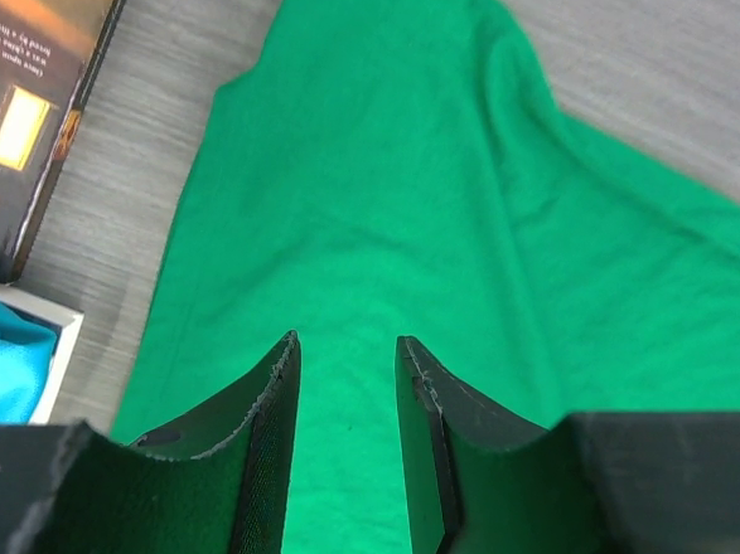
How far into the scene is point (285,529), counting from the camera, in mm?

307 mm

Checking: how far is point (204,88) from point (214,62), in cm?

1.4 cm

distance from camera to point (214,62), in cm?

24.1 cm

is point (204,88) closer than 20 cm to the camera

no

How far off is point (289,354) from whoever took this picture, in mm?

129 mm

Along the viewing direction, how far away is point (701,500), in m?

0.031 m

